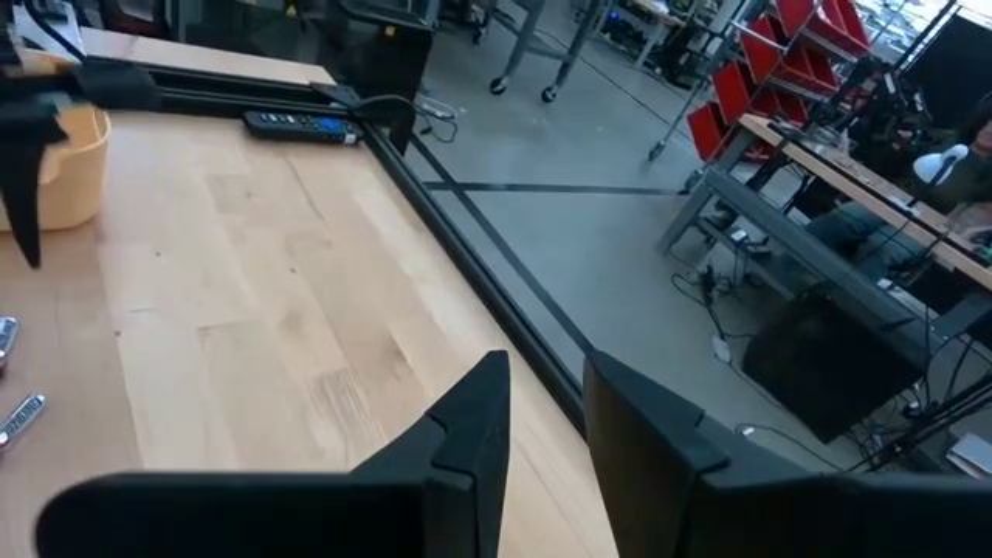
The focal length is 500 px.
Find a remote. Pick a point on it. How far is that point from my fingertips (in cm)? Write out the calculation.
Where the fingertips would meet: at (546, 367), depth ≈ 10.9 cm
Remote: at (276, 126), depth ≈ 56.6 cm
Ahead = object depth − fingertip depth = 56.6 − 10.9 = 45.7 cm
Right of the fingertips ≈ -26.3 cm
Down from the fingertips ≈ -19.6 cm
Total distance = √(ahead² + right² + down²) = √(45.7² + (-26.3)² + (-19.6)²) = 56.3 cm
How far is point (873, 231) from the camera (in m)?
2.885
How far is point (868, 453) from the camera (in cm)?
213.1
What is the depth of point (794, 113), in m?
3.601
